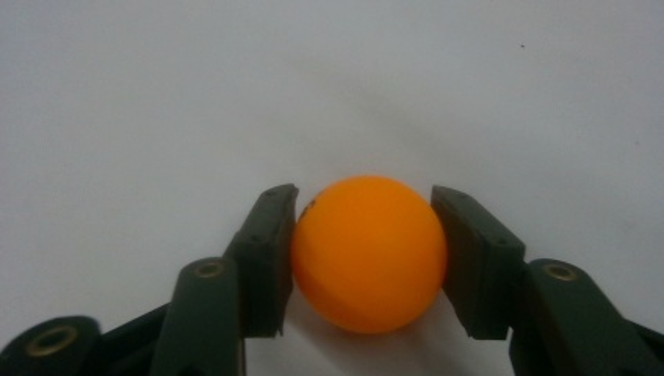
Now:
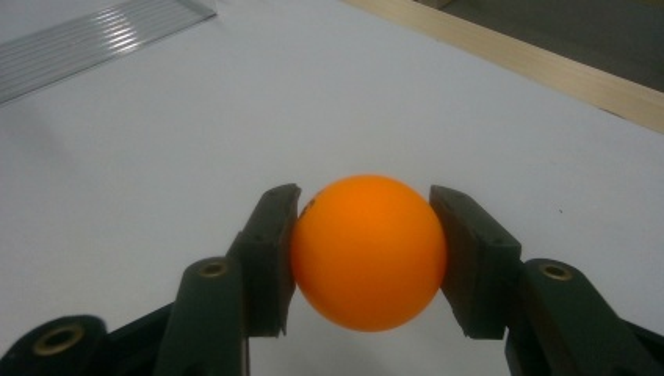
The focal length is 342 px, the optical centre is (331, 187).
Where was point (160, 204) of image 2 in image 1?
[17, 54]
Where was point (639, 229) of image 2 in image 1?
[613, 65]
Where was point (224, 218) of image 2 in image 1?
[103, 68]
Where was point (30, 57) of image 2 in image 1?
out of view
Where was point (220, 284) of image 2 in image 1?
on the gripper
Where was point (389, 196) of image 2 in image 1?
moved
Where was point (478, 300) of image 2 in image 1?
on the gripper
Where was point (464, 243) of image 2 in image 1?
on the gripper
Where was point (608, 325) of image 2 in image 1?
on the gripper
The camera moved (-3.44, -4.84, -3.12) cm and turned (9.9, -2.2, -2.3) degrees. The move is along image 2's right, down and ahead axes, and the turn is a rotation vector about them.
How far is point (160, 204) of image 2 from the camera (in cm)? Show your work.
In image 1: (17, 54)
Lens distortion: small
With the camera's turn undone = (17, 54) rotated by (-9.9, 2.2, 2.3) degrees = (59, 110)
Parallax in x = 59 − 160 = -101 px
Pixels from centre = 59 − 331 = -272 px
Depth = (focal length × move right − pixels from centre × move ahead) / parallax = (342 × (-3.44) − (-272) × (-3.12)) / (-101) = (-1176.48 − 848.64) / (-101) = -2025.12 / (-101) = 20.1 cm
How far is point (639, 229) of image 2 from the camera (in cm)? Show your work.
In image 1: (613, 65)
Lens distortion: small
With the camera's turn undone = (613, 65) rotated by (-9.9, 2.2, 2.3) degrees = (626, 137)
Parallax in y = 137 − 229 = -92 px
Pixels from centre = 137 − 187 = -50 px
Depth = (focal length × move down − pixels from centre × move ahead) / parallax = (342 × (-4.84) − (-50) × (-3.12)) / (-92) = (-1655.28 − 156) / (-92) = -1811.28 / (-92) = 19.7 cm
